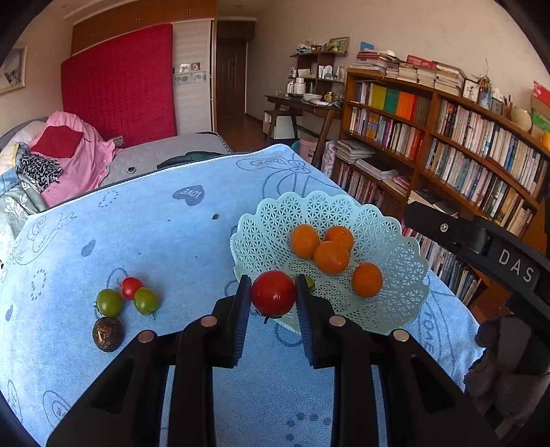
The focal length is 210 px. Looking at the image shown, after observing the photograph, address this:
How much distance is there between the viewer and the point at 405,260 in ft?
0.709

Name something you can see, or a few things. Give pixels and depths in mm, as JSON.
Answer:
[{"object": "pale green lattice basket", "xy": [385, 220], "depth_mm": 258}, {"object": "dark brown fruit", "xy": [107, 334], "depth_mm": 144}, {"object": "small red tomato", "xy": [131, 287], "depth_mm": 194}, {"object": "blue towel cloth", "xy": [155, 224], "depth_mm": 306}]

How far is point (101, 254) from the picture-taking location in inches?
9.65

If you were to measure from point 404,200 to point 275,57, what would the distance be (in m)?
3.284

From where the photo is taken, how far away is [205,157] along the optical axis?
38.94 inches

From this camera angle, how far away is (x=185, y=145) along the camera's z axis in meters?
1.647

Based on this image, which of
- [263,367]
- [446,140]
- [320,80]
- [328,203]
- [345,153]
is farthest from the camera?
[320,80]

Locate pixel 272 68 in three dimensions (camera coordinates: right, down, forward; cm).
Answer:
(-1.7, -284.1, 301.5)

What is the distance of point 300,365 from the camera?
0.165 meters

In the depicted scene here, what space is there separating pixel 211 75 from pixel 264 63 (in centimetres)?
133.1

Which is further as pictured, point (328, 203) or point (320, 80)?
point (320, 80)

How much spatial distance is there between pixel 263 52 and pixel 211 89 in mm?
1629

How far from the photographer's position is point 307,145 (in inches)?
81.74

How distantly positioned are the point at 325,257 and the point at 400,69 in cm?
143.5

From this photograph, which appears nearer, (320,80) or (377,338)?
(377,338)

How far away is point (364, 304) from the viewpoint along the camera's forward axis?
207 mm

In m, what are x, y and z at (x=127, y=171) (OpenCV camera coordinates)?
(-1.047, -0.399, 1.218)

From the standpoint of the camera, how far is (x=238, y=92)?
4551 mm
